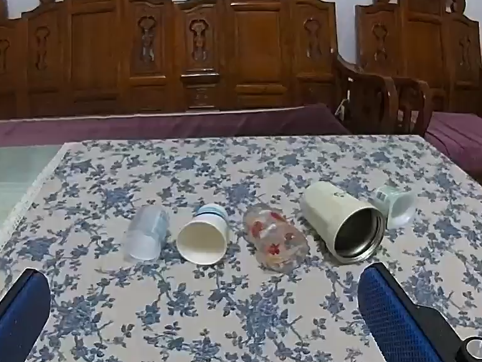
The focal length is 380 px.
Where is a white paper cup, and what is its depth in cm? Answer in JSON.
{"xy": [200, 243], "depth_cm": 52.7}
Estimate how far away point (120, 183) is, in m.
0.768
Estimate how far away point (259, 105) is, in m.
1.597
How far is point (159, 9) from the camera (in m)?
1.533
